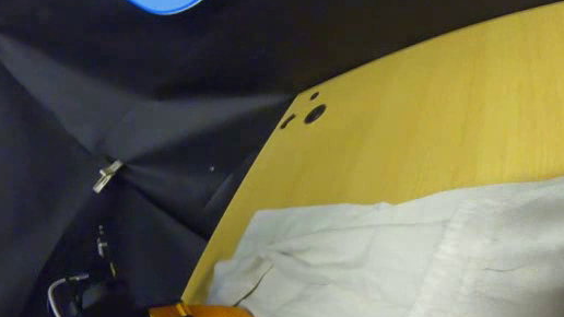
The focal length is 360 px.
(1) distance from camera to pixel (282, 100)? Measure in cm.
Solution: I'd estimate 91.0cm.
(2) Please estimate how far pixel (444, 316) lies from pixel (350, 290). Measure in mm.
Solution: Roughly 121mm.
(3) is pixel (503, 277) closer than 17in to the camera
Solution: Yes.
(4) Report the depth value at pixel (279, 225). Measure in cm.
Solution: Its depth is about 54.2cm.
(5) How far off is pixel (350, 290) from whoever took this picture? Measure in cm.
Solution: The depth is 32.4cm.
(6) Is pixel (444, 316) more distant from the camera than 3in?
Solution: Yes.
